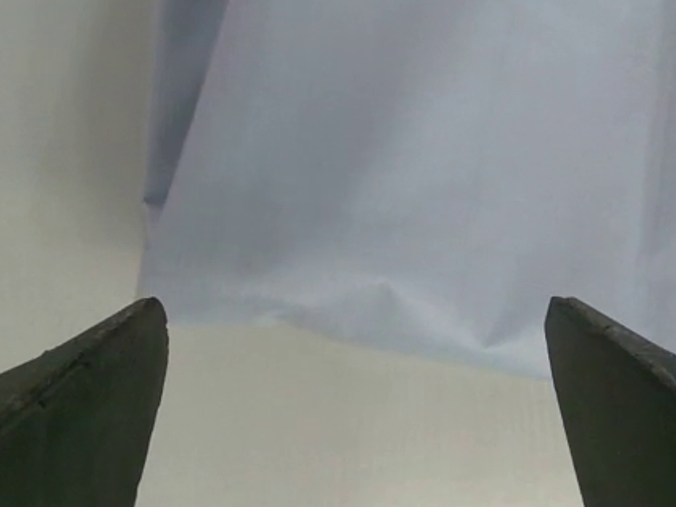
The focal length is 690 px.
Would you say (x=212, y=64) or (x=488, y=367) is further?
(x=488, y=367)

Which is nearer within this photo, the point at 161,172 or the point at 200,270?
the point at 200,270

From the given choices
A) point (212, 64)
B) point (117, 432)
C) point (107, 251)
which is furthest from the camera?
point (107, 251)

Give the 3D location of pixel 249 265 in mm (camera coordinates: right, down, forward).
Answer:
(-27, 4, 216)

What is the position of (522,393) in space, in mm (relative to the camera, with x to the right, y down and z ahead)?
(71, 53, 262)

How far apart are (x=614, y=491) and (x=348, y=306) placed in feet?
0.412

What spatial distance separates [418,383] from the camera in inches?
10.14

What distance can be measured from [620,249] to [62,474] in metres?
0.224

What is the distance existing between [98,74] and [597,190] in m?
0.189

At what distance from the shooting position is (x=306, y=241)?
21.9cm

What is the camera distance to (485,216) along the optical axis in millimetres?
240

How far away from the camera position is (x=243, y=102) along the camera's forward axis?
0.679 feet

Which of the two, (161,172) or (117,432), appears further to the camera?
(161,172)

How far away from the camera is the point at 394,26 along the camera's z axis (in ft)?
0.725

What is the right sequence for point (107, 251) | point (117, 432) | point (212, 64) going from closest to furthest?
point (117, 432), point (212, 64), point (107, 251)

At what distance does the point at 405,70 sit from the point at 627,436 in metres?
0.151

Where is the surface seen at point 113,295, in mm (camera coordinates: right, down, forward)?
(-79, 15, 245)

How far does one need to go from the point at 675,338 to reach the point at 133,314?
218mm

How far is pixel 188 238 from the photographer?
21.0cm

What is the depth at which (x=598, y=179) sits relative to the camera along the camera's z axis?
0.260 m

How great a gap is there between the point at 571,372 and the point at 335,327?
10.7 centimetres

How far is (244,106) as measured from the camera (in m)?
0.207

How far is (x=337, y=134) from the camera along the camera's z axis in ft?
0.712
